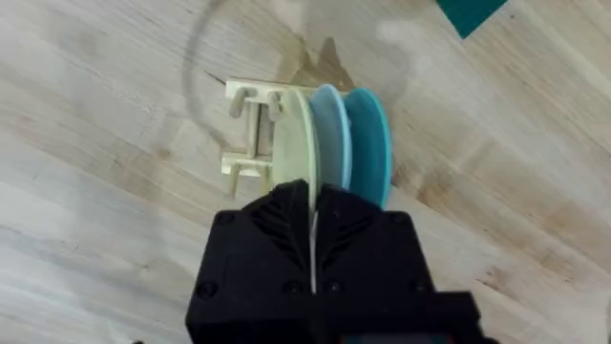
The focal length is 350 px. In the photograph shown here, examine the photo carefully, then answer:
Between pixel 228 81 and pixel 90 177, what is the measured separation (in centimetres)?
15.9

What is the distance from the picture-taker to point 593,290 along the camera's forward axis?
434 mm

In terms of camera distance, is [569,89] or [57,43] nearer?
[57,43]

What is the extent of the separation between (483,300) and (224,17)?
0.422 metres

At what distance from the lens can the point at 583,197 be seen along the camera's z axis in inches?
14.74

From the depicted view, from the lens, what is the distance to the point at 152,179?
0.322 m

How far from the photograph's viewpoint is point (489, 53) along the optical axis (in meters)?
0.302

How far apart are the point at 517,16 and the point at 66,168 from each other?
41.1 centimetres

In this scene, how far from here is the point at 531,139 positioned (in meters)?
0.340

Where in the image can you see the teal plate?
(367, 143)

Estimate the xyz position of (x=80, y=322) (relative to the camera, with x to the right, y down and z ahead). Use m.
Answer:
(-0.252, 0.171, 0.384)

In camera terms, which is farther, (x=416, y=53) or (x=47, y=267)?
(x=47, y=267)

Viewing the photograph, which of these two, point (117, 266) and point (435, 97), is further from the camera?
point (117, 266)

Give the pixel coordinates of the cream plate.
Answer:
(299, 143)

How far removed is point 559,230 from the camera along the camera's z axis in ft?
1.280

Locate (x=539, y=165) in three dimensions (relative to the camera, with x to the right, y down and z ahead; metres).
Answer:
(0.233, -0.001, 0.353)

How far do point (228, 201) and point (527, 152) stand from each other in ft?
0.978

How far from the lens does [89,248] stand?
347mm

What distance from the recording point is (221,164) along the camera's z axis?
0.322m
